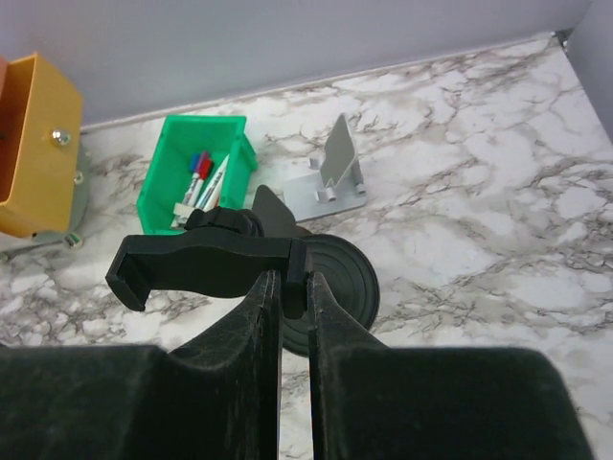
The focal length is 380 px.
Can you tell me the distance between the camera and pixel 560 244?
1.480ft

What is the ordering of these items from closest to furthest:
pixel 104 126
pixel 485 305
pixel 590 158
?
pixel 485 305 < pixel 590 158 < pixel 104 126

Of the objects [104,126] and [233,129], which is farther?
[104,126]

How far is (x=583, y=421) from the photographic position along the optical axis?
38.3 centimetres

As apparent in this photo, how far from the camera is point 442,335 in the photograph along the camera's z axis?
17.11 inches

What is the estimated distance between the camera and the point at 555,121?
51.3 centimetres

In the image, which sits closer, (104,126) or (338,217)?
(338,217)

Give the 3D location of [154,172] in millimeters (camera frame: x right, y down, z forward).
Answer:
(-204, -80, 493)

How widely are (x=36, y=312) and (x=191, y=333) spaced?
0.24 metres

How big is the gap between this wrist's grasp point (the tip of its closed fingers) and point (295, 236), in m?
0.23

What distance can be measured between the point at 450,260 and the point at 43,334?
556 millimetres

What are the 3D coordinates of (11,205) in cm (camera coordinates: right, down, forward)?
(-31.0, -2.8, 38.5)

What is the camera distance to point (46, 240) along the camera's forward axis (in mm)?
477

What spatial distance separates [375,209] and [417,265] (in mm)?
93

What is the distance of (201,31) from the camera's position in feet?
1.67

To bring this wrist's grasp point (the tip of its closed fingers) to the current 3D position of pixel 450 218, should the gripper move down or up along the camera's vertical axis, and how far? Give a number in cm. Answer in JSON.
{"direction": "up", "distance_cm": 3.9}

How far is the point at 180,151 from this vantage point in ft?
1.79

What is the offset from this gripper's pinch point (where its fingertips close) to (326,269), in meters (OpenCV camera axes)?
(0.021, 0.014, 0.190)

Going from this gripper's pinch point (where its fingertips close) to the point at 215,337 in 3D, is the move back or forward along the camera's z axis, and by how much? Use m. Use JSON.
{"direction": "back", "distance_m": 0.066}

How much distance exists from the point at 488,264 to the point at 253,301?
0.42 meters

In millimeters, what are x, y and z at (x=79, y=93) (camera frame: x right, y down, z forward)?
(-330, -200, 533)

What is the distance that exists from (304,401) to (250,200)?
0.28 metres

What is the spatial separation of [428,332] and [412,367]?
439 millimetres

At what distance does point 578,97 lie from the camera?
0.52 meters

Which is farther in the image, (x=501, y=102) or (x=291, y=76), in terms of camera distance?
(x=291, y=76)

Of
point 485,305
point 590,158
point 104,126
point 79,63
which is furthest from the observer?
point 104,126

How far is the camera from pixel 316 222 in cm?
51.3
